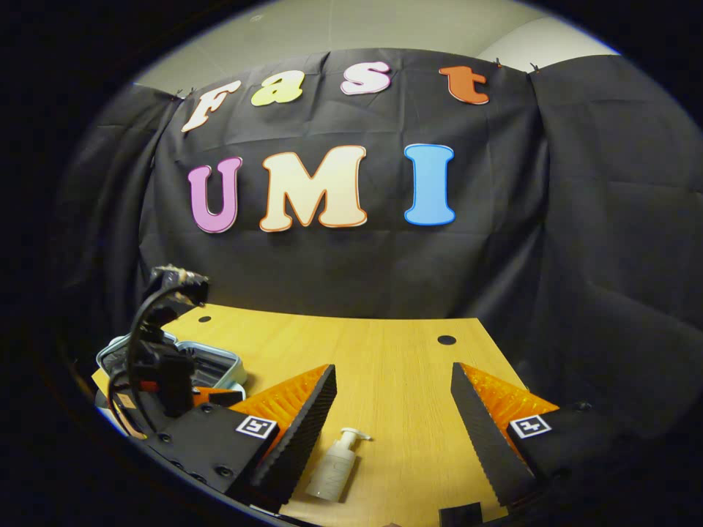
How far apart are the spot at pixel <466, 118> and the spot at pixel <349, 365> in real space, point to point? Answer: about 96.5 cm
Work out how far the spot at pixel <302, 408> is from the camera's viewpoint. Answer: about 9.0 cm
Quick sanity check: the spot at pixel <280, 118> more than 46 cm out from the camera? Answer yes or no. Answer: yes
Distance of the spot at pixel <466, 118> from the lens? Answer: about 61.9 cm
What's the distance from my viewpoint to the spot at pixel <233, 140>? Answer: about 72.7 cm
